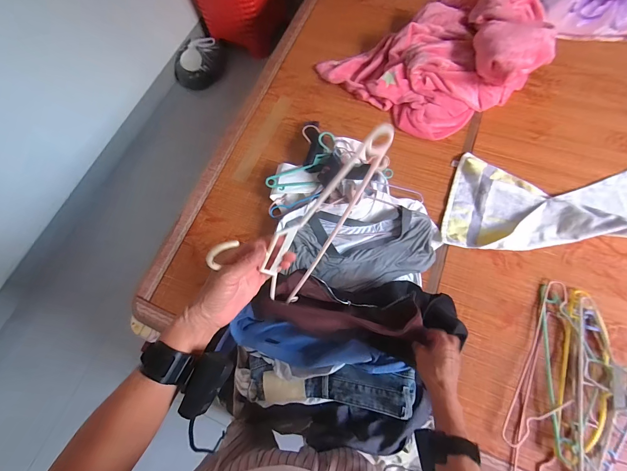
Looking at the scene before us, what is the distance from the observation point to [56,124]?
133.4 cm

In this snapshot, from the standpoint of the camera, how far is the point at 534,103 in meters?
0.983

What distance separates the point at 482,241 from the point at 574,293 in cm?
23.9

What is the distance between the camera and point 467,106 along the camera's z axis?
943 mm

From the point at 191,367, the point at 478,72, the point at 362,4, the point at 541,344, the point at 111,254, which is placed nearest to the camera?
the point at 191,367

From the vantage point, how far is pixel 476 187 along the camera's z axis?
0.846m

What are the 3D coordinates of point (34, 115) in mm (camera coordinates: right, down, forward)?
(-1195, -512, 1226)

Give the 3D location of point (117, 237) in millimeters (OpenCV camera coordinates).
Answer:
(-1164, 14, 1709)

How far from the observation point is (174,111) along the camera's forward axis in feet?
5.764

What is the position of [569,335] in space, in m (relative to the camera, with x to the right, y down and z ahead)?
(0.602, 0.236, 0.708)

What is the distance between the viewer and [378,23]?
117.3 cm

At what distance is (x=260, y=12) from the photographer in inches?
64.09

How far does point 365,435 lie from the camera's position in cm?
53.2

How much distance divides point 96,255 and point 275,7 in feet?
5.743

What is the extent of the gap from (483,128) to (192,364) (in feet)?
3.386

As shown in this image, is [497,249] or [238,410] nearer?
[238,410]

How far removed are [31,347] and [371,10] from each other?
2237 millimetres

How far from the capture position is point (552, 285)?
0.758 m

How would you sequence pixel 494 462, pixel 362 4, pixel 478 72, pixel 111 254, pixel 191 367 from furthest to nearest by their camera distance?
pixel 111 254 > pixel 362 4 > pixel 478 72 > pixel 494 462 > pixel 191 367

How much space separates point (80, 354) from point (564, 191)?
7.739ft

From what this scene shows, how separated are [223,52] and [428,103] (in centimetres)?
137.6

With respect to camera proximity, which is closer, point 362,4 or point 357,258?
point 357,258

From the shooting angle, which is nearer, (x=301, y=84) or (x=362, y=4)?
(x=301, y=84)
